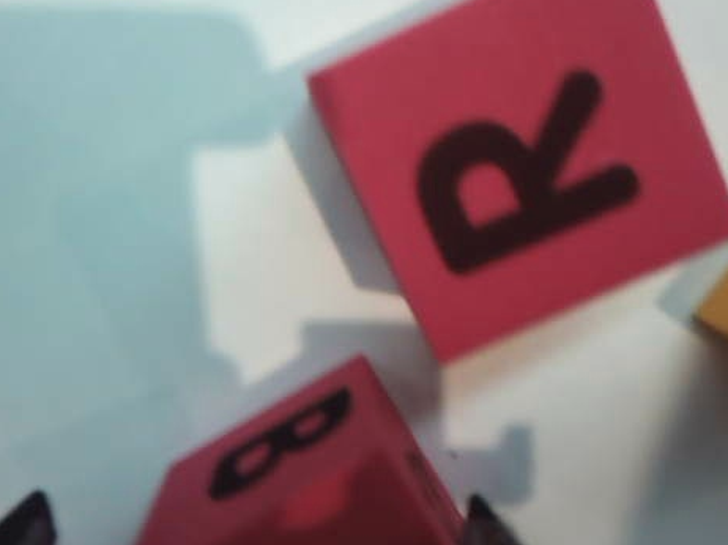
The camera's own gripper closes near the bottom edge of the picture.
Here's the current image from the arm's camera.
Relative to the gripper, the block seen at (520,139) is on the right.
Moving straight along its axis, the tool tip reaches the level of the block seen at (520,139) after 4 centimetres.
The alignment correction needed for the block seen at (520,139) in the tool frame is 4 centimetres right and 4 centimetres up.
